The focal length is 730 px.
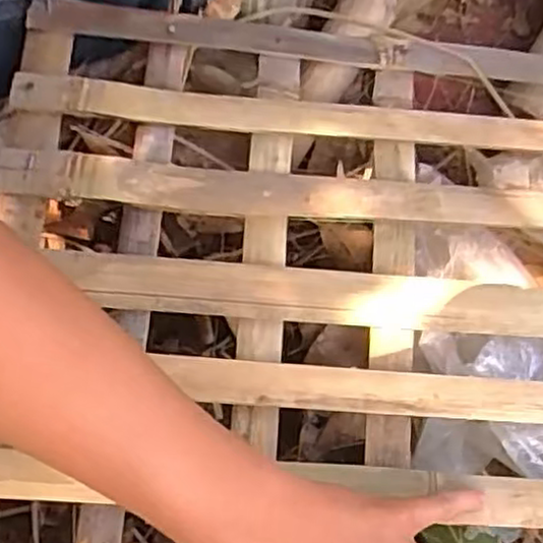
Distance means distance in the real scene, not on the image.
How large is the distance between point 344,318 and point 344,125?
14.7 cm

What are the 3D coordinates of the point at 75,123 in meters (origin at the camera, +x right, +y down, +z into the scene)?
(-0.137, -0.099, 0.572)

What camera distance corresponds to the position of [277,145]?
1.768 ft

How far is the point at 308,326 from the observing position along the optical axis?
1.700 ft

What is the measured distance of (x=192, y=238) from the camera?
23.37 inches

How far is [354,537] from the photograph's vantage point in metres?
0.333

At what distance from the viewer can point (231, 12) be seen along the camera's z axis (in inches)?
24.19

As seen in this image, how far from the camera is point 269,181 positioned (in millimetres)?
519

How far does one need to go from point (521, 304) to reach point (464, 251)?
0.066m

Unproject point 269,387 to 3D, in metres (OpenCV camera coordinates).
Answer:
(0.000, 0.072, 0.441)

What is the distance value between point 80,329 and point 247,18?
1.235ft

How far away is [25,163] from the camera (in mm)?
519

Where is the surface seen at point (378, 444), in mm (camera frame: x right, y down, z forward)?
(66, 106, 433)

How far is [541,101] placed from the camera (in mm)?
586

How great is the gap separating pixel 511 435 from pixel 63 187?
12.93 inches

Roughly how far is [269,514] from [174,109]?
0.317 meters

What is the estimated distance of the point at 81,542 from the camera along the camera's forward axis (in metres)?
0.410
